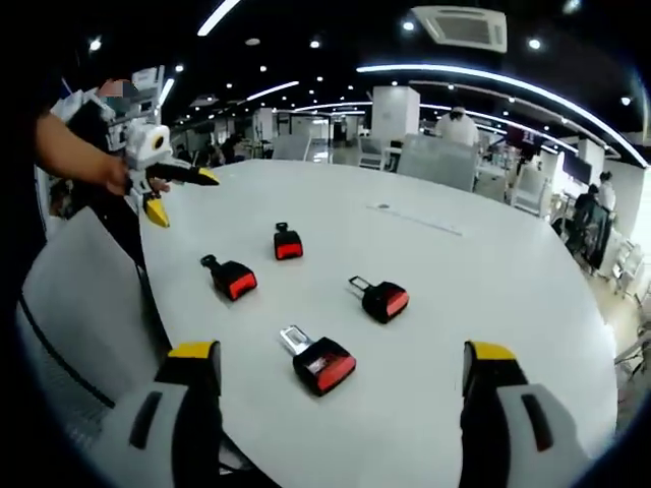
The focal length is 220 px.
For this image, determine the depth of the surface at (190, 218). (in millimetres)
555
which one is more distant the surface at (191, 177) or the surface at (444, 205)
surface at (444, 205)
What's the length of the vector from the surface at (190, 218) to the surface at (455, 222)? (in millimetres)
793
Estimate how far from the lens the surface at (455, 222) is. (in millimetres)
552
So how far away from us is the surface at (493, 338) in this picture? (in millimetres)
217
What depth does the camera see the surface at (161, 263) at? (in millimetres)
347
I'd like the distance from the camera to the surface at (299, 210). (in millimetres)
583
